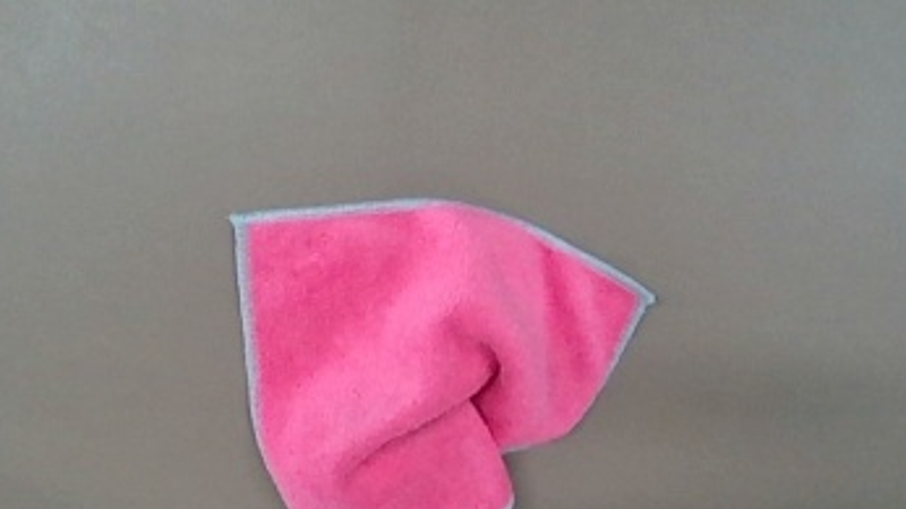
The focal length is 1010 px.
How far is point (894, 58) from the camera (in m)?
0.501
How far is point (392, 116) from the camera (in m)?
0.511
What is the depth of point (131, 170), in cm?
51.7
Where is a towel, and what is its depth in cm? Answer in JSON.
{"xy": [429, 338], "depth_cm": 52.2}
